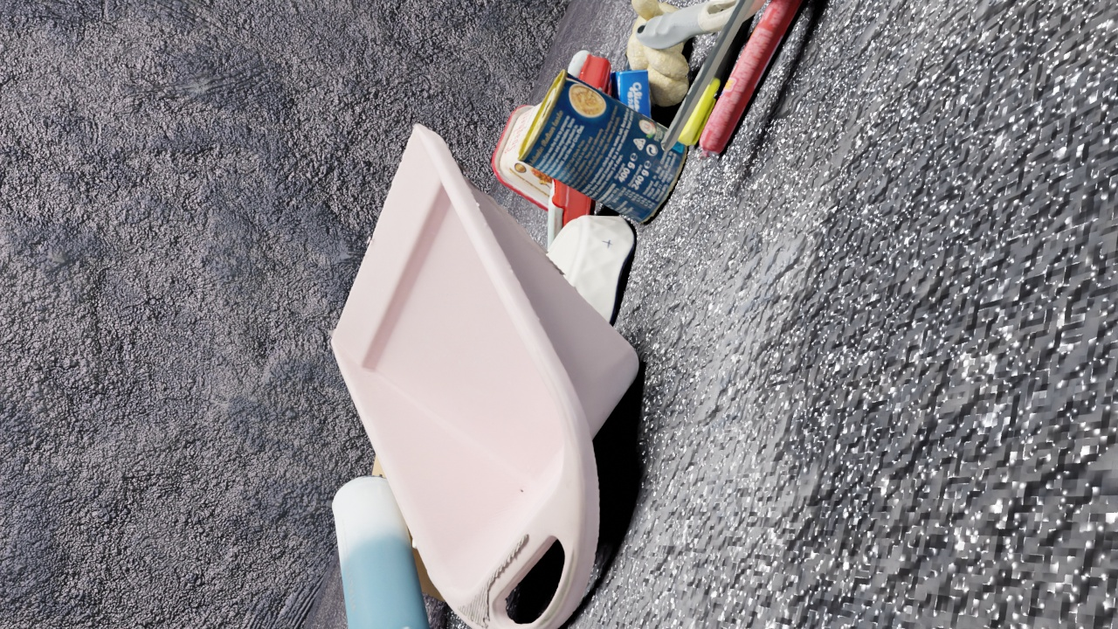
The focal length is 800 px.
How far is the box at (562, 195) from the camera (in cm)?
73.2
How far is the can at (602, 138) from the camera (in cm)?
61.3
